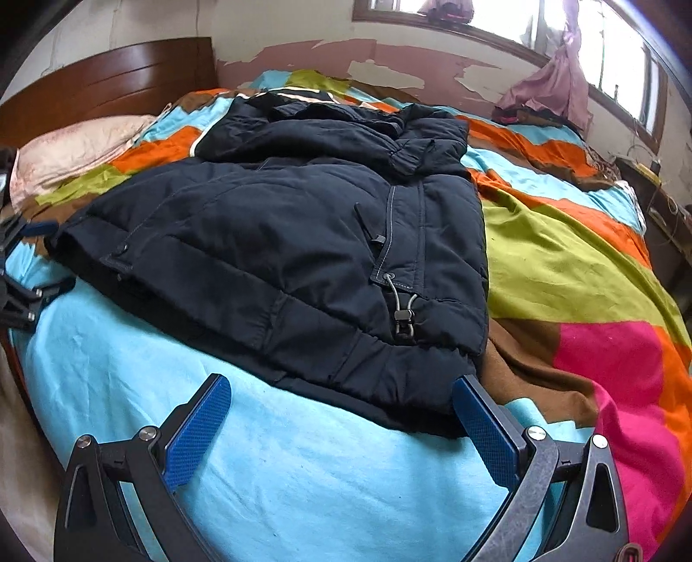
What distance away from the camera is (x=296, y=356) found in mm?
131

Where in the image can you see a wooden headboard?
(108,82)

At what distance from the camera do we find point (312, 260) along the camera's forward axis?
0.156 meters

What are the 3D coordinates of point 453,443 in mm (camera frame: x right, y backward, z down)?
(53, -104, 67)

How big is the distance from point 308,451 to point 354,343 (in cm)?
6.1

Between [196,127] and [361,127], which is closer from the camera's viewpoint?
[361,127]

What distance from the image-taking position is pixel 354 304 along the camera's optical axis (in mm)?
151

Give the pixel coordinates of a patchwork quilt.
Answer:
(562, 268)

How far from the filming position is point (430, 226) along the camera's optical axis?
245 millimetres

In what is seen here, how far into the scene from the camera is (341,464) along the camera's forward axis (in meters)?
0.095

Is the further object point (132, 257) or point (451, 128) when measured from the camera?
point (451, 128)

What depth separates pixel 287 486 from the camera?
0.281 feet

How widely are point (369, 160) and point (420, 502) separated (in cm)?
35.1

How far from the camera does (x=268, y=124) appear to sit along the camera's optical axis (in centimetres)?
38.1

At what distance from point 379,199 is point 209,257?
0.571 feet

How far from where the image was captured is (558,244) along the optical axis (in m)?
0.211

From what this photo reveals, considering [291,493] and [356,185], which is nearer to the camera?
[291,493]

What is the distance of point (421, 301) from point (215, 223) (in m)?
0.143

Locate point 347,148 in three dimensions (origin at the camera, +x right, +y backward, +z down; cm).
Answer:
(0.9, -31.3, -20.3)
